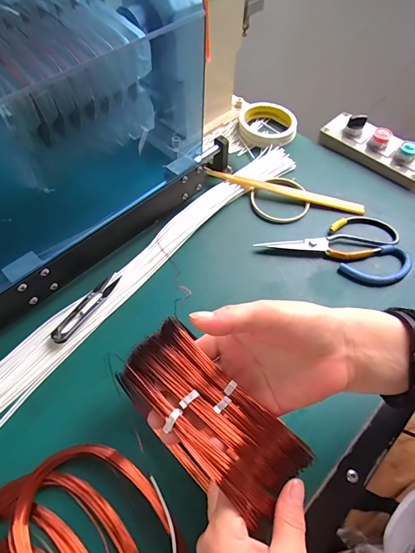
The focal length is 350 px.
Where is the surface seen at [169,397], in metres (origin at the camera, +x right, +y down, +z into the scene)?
(-0.027, 0.086, 0.251)

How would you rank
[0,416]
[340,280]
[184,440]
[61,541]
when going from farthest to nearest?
[340,280]
[0,416]
[61,541]
[184,440]

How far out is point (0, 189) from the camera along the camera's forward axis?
0.507m

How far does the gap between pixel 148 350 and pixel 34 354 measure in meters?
0.172

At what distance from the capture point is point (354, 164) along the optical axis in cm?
57.1

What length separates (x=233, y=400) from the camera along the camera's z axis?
0.247 meters

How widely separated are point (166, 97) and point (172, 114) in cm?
2.7

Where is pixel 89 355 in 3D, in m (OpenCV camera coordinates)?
(-0.129, 0.087, 0.388)

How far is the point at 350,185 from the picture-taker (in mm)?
542

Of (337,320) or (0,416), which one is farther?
(0,416)

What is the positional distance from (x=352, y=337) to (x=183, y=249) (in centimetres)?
26.1

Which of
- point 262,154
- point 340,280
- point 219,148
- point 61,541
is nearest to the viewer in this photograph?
point 61,541

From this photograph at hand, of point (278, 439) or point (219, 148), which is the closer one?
point (278, 439)

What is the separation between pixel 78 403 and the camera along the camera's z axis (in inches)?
14.59

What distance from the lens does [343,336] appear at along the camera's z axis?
236mm

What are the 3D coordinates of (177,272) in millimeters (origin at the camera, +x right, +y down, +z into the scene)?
(-38, -5, 442)

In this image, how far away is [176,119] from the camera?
1.812ft

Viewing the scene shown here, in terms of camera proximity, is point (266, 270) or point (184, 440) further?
point (266, 270)

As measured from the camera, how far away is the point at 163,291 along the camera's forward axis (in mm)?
432

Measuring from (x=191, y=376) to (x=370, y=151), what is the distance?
0.492m

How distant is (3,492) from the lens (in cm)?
31.4

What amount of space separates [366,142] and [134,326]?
47.0 centimetres

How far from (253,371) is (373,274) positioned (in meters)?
0.275
